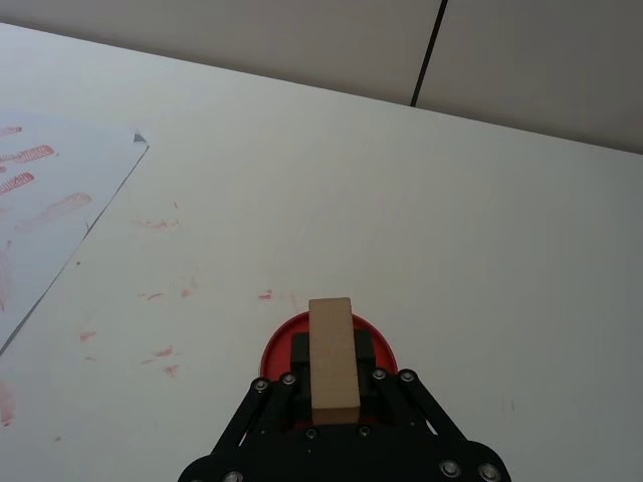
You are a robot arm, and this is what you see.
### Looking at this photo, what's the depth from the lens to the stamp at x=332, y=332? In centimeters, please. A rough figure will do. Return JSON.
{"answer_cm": 15}

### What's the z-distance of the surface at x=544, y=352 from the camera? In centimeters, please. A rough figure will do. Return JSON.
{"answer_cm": 22}

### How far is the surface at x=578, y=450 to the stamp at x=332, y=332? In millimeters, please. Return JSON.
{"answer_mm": 138}

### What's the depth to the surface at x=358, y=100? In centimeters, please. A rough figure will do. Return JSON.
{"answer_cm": 35}

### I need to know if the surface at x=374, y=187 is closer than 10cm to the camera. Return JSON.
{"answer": false}

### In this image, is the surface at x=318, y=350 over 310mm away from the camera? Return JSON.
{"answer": false}

